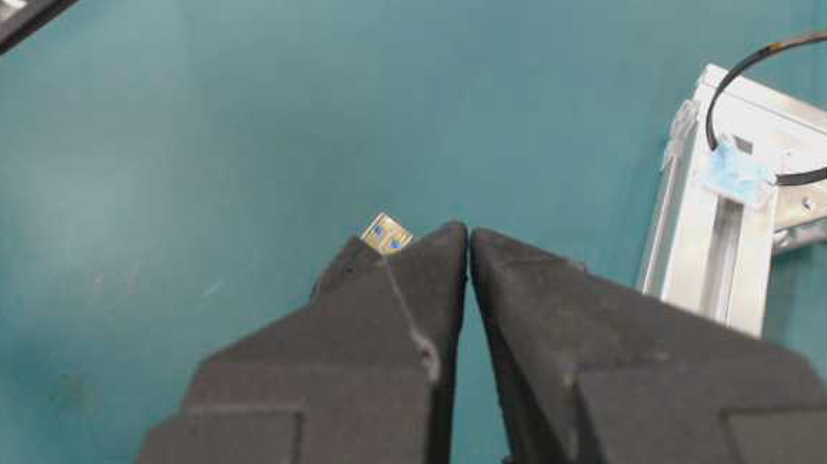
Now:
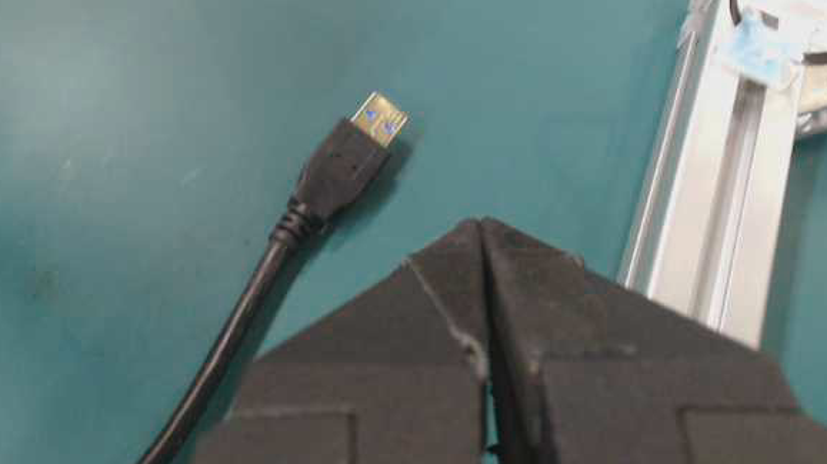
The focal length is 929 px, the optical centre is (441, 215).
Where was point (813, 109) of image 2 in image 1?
[788, 225]
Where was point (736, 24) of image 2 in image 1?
[713, 149]
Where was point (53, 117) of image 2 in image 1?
[84, 236]
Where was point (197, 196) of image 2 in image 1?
[217, 308]
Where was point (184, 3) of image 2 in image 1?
[207, 132]
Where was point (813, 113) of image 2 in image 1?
[789, 229]
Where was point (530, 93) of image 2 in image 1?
[526, 213]
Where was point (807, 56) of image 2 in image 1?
[780, 177]
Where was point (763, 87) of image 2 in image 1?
[740, 206]
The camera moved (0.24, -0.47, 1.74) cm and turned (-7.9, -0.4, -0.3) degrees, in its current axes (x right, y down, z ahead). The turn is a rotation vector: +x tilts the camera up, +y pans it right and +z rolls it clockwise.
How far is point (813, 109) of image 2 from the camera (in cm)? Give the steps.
In image 1: (788, 225)
Lens distortion: small
Corrected for the turn = (788, 225) rotated by (7.9, 0.4, 0.3) degrees = (798, 98)
Disparity in x = 798 − 813 = -15 px
Pixels from centre = 798 − 441 = 357 px
Depth = (focal length × move right − pixels from centre × move ahead) ÷ disparity = (929 × 0.24 − 357 × 1.74) ÷ (-15) = (222.96 − 621.18) ÷ (-15) = -398.22 ÷ (-15) = 26.5 cm
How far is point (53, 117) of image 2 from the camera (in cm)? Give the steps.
In image 1: (84, 236)
Lens distortion: small
Corrected for the turn = (84, 236) rotated by (7.9, 0.4, 0.3) degrees = (89, 106)
Disparity in x = 89 − 53 = 36 px
Pixels from centre = 89 − 441 = -352 px
Depth = (focal length × move right − pixels from centre × move ahead) ÷ disparity = (929 × 0.24 − (-352) × 1.74) ÷ 36 = (222.96 − (-612.48)) ÷ 36 = 835.44 ÷ 36 = 23.2 cm
